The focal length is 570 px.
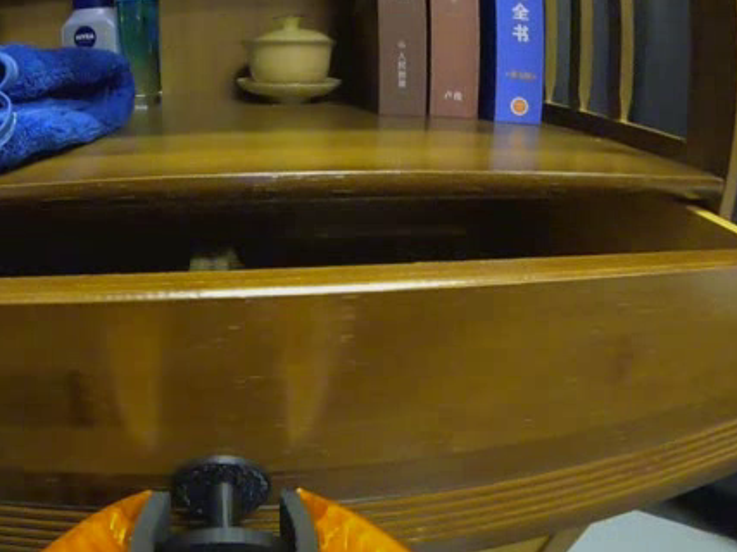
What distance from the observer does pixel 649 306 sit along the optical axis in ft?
0.482

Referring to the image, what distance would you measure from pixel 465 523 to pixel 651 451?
77 millimetres

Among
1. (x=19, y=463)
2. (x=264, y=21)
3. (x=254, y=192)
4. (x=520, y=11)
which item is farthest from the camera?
(x=264, y=21)

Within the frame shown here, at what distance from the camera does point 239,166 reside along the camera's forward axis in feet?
0.703

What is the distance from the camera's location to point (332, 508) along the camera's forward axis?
12.3 cm

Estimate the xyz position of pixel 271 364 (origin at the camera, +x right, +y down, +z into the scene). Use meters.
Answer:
(-0.021, 0.023, 0.125)

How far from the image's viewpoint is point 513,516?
0.512ft

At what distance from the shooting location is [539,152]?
28.2 cm

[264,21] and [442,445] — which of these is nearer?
[442,445]

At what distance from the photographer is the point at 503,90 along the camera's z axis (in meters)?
0.383

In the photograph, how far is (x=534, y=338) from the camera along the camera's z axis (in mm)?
140

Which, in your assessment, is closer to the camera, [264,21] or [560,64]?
[560,64]

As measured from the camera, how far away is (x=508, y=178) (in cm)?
22.8

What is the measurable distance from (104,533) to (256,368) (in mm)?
55

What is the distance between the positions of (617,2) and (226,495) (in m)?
0.384

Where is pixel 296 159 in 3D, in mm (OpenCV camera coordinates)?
(-29, -56, 231)

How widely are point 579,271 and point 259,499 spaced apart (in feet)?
0.343

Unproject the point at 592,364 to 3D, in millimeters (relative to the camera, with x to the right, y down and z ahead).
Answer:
(65, 28, 150)

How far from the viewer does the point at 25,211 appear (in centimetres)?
18.5

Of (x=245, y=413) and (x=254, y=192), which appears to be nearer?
(x=245, y=413)

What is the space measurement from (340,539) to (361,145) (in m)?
0.209

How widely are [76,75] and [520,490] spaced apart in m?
0.304

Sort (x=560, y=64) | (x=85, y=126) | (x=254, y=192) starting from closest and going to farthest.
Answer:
(x=254, y=192), (x=85, y=126), (x=560, y=64)
